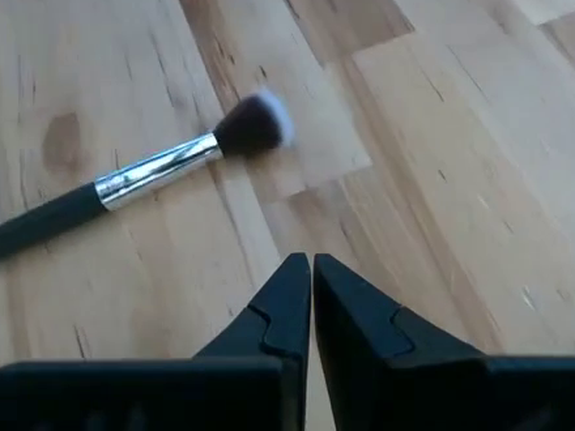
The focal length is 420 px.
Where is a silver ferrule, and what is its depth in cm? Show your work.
Location: (124, 184)
Opposite edges: (98, 197), (219, 146)
Size in the image = √((219 - 98)² + (197 - 146)²) = 131 px
Physical size ≈ 4.6 cm
Depth = focal length × physical size / size in the image = 420 × 4.6 / 131 = 14.7 cm
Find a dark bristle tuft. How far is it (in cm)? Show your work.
Location: (251, 131)
Opposite edges: (218, 140), (284, 112)
Size in the image = √((284 - 218)² + (140 - 112)²) = 72 px
Physical size ≈ 2.6 cm
Depth = focal length × physical size / size in the image = 420 × 2.6 / 72 = 15.2 cm
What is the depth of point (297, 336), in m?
0.064
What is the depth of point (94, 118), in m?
0.172
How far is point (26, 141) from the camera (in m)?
0.171
